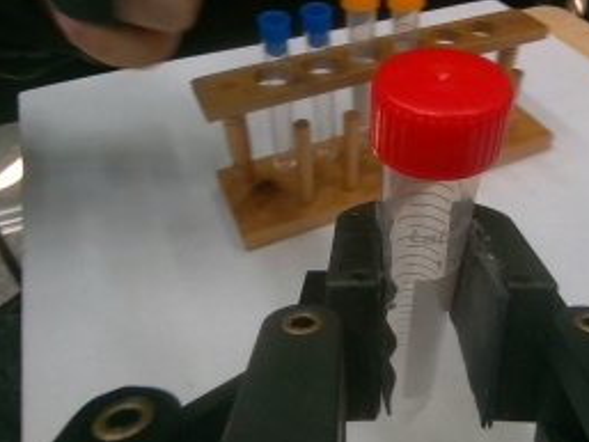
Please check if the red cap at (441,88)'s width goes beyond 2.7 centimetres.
No
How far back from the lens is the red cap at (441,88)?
It's 59 millimetres away.
